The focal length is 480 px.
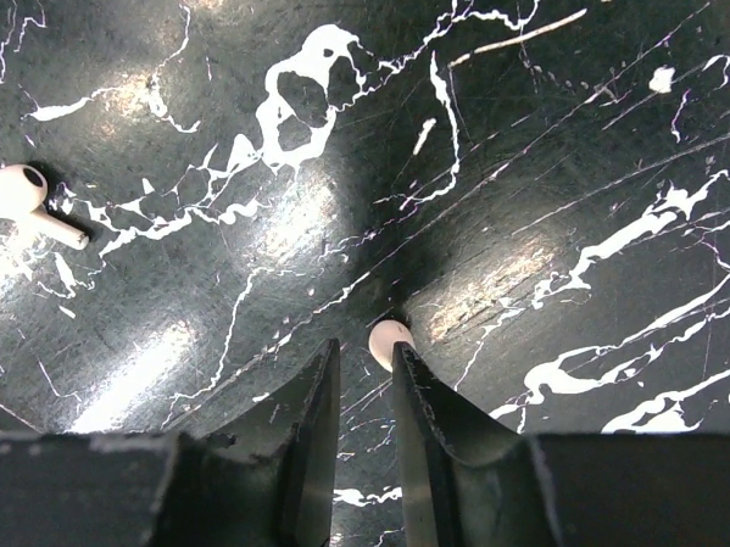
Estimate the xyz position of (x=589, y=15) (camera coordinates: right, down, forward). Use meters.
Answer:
(0.058, -0.066, 0.122)

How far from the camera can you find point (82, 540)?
0.029 m

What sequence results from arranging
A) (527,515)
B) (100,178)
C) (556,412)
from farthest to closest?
(556,412) → (100,178) → (527,515)

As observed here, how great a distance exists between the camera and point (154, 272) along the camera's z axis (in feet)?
0.538

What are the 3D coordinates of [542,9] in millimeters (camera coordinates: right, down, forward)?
(46, -68, 122)

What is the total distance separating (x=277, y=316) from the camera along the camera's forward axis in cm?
16.8

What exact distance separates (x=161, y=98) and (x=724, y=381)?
0.210 m

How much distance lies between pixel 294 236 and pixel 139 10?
75 millimetres

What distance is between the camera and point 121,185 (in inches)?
5.95

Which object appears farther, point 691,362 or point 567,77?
point 691,362

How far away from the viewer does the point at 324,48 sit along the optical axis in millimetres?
130

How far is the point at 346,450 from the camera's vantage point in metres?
0.194

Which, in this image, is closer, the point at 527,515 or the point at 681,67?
the point at 527,515

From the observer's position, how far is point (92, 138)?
14.5 centimetres

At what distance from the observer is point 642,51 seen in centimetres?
12.5

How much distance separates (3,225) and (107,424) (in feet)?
0.291

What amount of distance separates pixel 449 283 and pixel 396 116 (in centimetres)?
5.6

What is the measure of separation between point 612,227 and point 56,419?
0.226 meters

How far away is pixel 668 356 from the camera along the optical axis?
164mm

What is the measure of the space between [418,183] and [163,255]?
3.46 inches

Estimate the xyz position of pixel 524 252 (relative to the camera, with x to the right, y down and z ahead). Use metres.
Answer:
(0.051, -0.007, 0.151)

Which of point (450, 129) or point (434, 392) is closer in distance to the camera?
point (434, 392)

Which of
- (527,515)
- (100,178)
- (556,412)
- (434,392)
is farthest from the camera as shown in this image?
(556,412)
